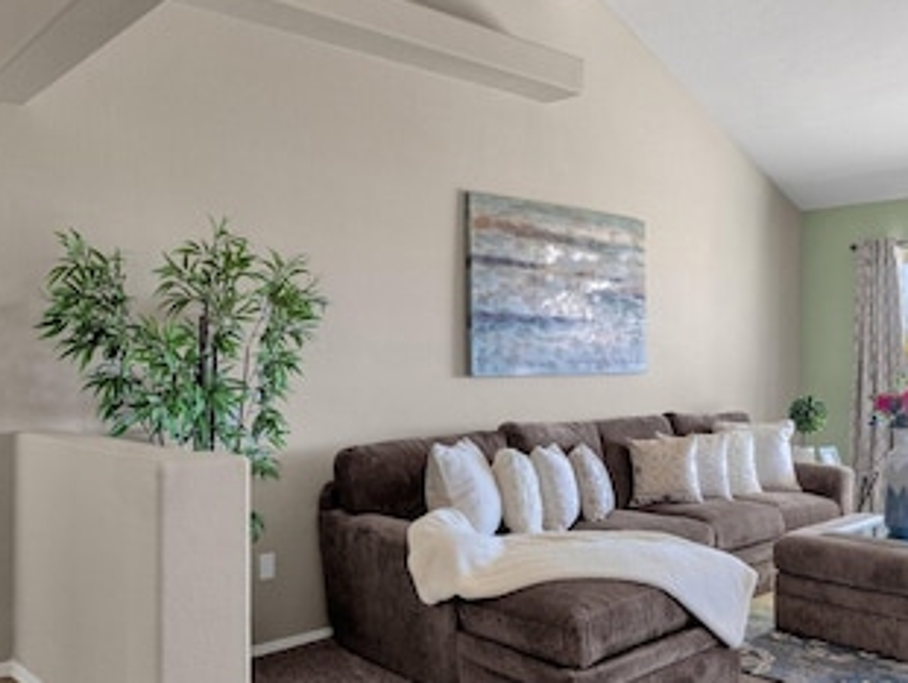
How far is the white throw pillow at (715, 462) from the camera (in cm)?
507.8
